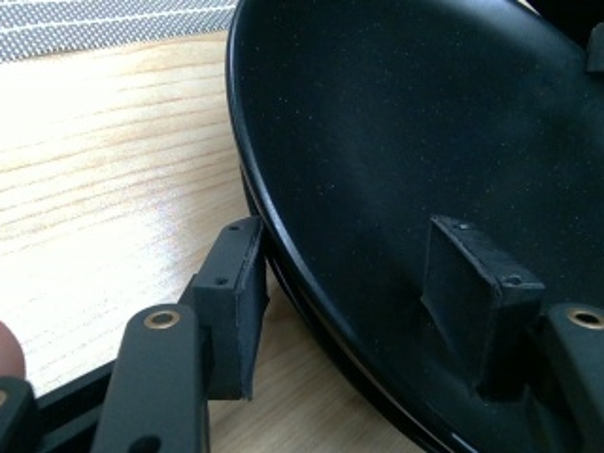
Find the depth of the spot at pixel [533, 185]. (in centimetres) 17.6 centimetres
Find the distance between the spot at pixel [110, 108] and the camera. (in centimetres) 14.2 centimetres
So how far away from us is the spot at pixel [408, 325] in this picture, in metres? 0.098 metres
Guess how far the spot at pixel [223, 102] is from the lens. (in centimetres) 16.3 centimetres
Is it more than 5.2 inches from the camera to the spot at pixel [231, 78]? No
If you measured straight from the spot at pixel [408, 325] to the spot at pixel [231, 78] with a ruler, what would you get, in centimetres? 7.4 centimetres
